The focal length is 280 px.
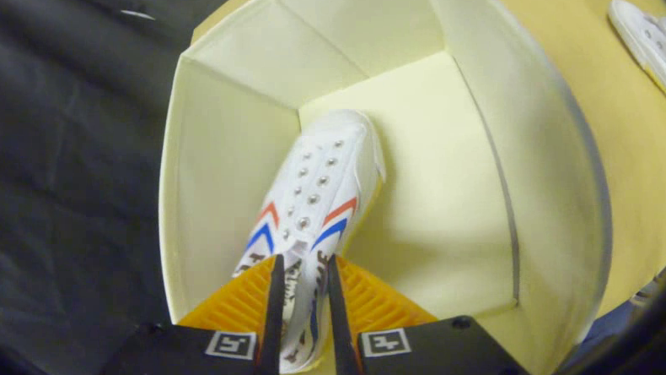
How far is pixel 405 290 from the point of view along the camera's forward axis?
8.54 inches

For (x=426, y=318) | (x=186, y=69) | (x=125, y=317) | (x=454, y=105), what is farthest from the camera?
(x=125, y=317)

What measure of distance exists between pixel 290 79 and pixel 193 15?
722 millimetres

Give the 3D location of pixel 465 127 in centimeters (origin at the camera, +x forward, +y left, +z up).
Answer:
(20.8, -11.2, 5.3)

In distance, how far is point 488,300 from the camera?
0.613ft

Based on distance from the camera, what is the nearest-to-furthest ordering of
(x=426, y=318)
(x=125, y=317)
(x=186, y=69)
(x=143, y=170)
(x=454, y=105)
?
(x=426, y=318) → (x=186, y=69) → (x=454, y=105) → (x=125, y=317) → (x=143, y=170)

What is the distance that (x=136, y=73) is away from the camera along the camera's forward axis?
527 millimetres

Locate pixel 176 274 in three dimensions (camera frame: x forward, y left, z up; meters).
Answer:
(0.148, 0.097, -0.067)

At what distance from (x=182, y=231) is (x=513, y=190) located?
231 millimetres

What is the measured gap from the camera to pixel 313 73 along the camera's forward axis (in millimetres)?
224

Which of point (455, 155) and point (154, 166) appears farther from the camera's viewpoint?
point (154, 166)

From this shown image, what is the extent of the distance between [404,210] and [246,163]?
13.7 cm

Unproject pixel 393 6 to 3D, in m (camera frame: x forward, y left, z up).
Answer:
(0.150, -0.046, 0.142)

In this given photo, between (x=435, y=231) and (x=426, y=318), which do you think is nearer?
(x=426, y=318)

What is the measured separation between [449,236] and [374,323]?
142 mm

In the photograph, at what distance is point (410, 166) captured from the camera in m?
0.226

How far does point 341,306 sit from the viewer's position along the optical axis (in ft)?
0.331

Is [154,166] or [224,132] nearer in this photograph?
[224,132]

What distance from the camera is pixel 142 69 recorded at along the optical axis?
54.1cm

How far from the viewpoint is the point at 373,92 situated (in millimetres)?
244

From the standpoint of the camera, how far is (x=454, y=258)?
204 mm

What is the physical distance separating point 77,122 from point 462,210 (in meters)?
0.719

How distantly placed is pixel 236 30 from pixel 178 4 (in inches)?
28.67
